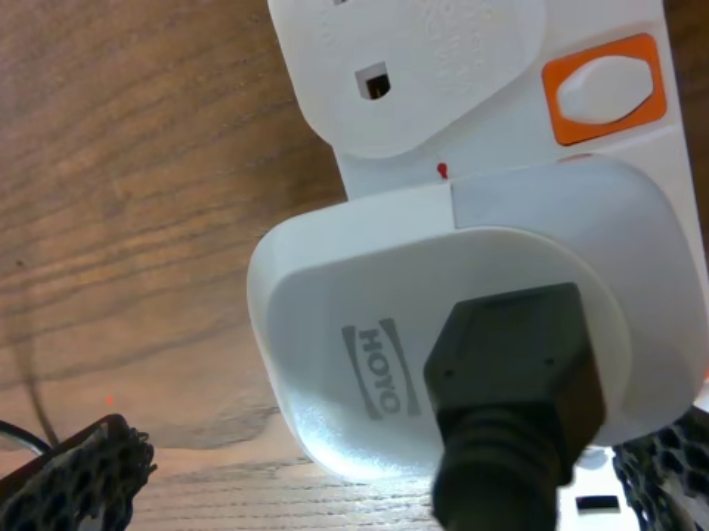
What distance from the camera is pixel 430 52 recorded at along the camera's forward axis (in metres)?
0.087

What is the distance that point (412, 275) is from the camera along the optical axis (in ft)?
0.222

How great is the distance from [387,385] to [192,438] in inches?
4.66

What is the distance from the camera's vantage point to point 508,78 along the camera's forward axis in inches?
3.36

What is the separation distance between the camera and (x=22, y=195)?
15.8cm

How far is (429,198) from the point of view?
7.1cm

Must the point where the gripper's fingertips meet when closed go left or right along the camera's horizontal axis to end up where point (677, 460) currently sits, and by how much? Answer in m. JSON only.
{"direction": "right", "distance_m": 0.047}

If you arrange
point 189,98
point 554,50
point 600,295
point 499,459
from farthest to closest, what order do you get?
point 189,98 > point 554,50 > point 600,295 > point 499,459

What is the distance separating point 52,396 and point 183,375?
62 millimetres

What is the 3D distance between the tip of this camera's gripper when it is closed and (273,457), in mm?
75

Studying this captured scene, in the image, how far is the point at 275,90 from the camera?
126mm

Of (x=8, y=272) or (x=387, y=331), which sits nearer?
(x=387, y=331)

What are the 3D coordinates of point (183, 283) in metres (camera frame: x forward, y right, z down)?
(0.150, -0.053, 0.006)

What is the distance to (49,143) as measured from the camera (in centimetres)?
15.0

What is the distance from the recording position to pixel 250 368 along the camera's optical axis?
0.151 m

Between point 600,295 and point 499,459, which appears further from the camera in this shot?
point 600,295

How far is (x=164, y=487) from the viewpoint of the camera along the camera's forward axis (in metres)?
0.176

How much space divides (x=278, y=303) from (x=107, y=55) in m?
0.106

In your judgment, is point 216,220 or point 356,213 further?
point 216,220

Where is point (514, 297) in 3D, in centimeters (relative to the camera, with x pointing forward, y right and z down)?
(6.1, 2.1, 0.4)

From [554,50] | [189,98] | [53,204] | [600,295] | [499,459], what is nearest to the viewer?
[499,459]

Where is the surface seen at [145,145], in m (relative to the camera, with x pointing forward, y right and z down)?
(0.140, -0.061, -0.035)

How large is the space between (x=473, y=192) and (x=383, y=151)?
0.100 ft

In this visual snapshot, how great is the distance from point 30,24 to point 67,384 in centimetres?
12.1

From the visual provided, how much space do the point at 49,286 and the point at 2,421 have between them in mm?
63

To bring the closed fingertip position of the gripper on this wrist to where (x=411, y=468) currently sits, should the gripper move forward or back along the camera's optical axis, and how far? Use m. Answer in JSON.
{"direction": "back", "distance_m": 0.017}

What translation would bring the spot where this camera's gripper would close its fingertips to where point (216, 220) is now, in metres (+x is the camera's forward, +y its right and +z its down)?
(0.046, -0.041, -0.048)
